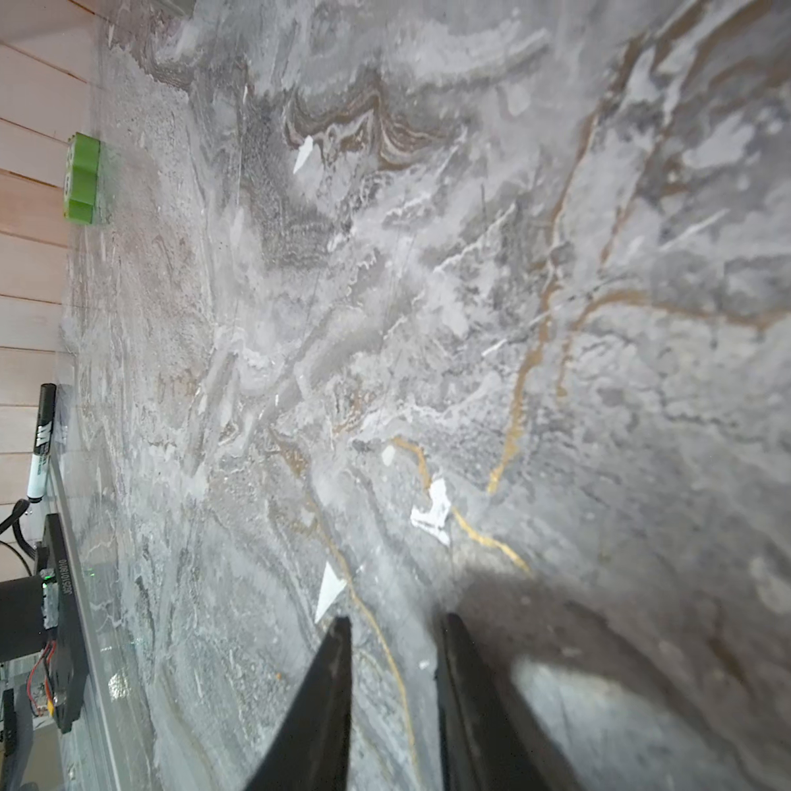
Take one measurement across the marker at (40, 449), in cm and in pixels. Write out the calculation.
Actual size ≈ 14.4 cm
Edge pixels: (34, 502), (49, 383)
Size in pixels = √((49 − 34)² + (502 − 383)²) = 120 px
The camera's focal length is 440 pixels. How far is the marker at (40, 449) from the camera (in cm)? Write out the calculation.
Distance = focal length × actual size ÷ size in pixels = 440 × 14.4 ÷ 120 = 52.8 cm
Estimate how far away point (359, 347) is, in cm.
12.6
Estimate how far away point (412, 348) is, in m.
0.111
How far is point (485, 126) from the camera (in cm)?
9.8
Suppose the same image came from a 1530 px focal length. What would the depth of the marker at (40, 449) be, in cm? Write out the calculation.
Distance = focal length × actual size ÷ size in pixels = 1530 × 14.4 ÷ 120 = 183.6 cm
